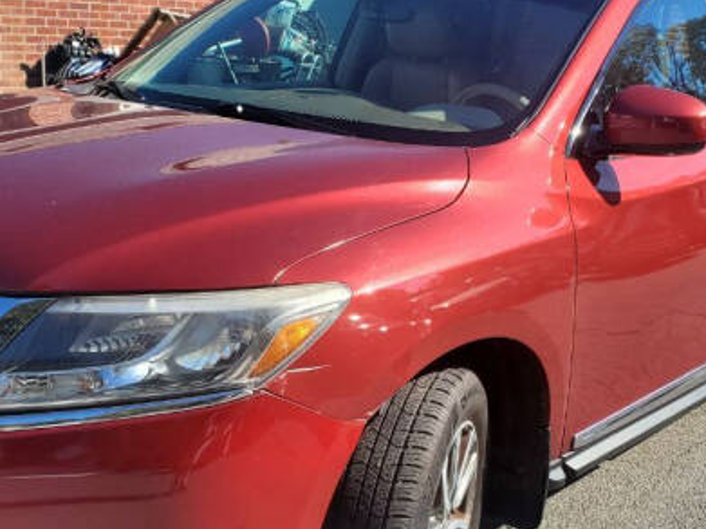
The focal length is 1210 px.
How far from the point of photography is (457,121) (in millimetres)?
3275

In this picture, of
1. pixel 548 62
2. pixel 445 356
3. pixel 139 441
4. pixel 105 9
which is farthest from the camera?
pixel 105 9

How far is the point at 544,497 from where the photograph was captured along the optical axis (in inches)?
128

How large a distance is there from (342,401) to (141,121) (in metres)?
1.20

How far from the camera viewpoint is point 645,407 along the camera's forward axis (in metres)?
3.72

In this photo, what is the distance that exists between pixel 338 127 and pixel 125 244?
0.99 m

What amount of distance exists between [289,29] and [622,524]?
196cm

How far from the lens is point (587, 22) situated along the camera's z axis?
351 cm

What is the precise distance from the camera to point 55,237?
2.44 m

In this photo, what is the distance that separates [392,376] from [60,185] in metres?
0.84

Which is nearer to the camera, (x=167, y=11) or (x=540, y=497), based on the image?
(x=540, y=497)

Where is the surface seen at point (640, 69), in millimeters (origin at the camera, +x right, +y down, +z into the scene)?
(866, -589, 3625)

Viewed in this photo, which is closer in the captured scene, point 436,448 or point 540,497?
point 436,448

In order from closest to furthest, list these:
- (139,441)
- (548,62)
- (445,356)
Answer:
(139,441)
(445,356)
(548,62)

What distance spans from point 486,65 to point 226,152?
37.0 inches

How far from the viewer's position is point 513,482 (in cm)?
328

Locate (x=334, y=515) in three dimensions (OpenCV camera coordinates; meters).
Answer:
(-0.04, 0.53, 2.54)

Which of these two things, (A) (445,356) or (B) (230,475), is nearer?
(B) (230,475)

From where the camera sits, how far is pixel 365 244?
101 inches

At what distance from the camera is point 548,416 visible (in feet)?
10.4

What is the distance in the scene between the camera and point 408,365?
2583 millimetres

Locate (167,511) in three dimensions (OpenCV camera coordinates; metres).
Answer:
(-0.35, 0.46, 2.27)

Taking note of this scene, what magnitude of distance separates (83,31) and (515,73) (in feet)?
25.0
